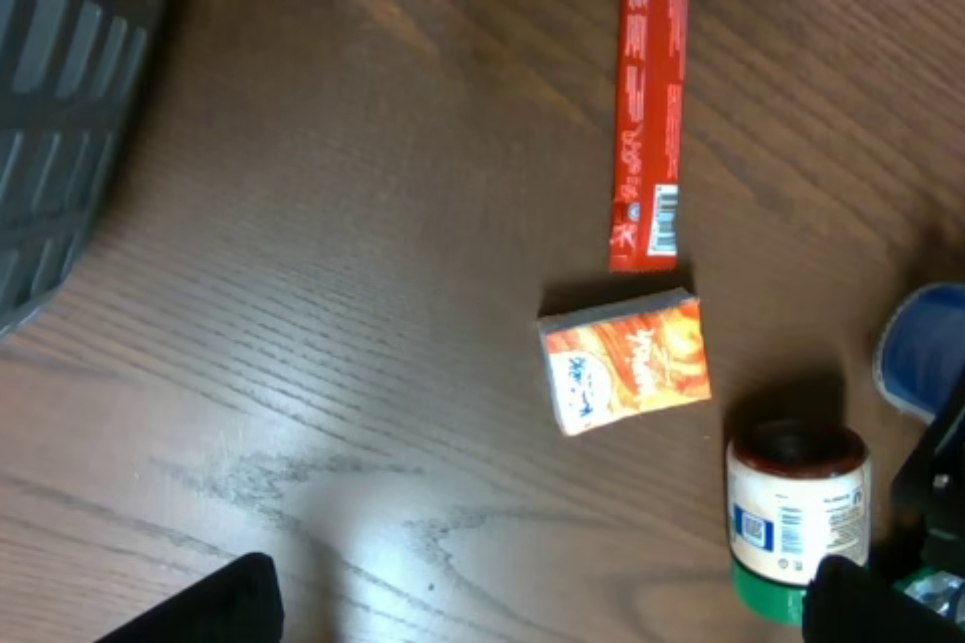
If a robot correctly reported which side of the green lid the orange packet at pixel (624,352) is on, what did it report, right or left?
(1) left
(2) right
1
After applying np.flipud to the image, which would appear lower, the green lid or the orange packet at pixel (624,352)?
(1) the orange packet
(2) the green lid
1
Which side of the orange packet at pixel (624,352), right or left in the camera view, faces away from the green lid?
(1) right
(2) left
2
